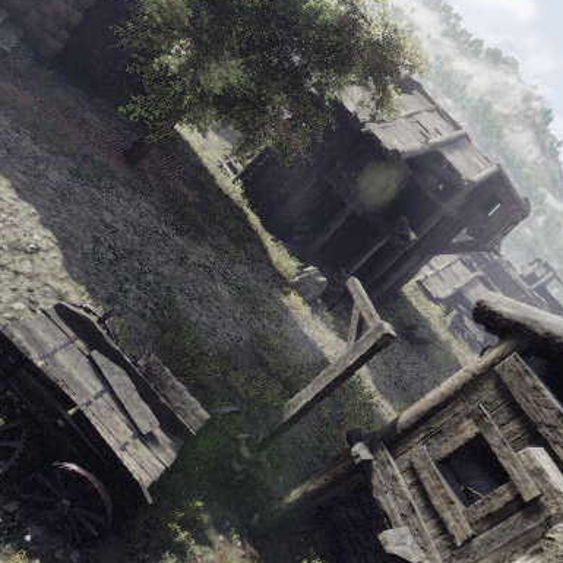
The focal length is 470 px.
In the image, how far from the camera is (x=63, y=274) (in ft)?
33.5

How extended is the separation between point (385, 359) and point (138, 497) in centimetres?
1658

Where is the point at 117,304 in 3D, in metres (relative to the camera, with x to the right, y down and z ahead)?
(-3.42, 0.45, 10.77)

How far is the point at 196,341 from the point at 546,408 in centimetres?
781

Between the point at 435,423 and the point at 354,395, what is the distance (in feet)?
27.8

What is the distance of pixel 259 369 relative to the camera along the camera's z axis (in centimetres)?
1267

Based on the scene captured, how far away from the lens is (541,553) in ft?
12.4

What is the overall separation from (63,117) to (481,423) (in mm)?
15040

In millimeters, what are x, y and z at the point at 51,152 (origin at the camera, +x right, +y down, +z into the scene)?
(-6041, -3523, 13390)

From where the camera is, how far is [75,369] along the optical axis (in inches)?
297

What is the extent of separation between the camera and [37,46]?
17.3 m

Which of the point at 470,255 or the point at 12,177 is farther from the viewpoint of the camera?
the point at 470,255

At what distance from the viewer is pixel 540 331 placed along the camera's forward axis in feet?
20.6

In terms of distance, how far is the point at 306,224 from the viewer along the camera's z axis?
985 inches

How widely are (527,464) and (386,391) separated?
16.0 meters

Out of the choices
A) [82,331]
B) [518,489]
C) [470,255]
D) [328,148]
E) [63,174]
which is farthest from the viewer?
[470,255]

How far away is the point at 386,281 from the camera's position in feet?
80.5

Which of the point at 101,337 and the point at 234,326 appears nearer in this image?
the point at 101,337

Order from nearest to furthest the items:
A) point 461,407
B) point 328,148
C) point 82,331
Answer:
point 461,407
point 82,331
point 328,148

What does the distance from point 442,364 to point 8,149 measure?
22.5m

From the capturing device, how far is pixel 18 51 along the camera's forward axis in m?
15.5

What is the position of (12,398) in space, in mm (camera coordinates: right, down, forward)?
(-3790, 1643, 7535)

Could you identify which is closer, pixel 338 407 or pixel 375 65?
pixel 375 65
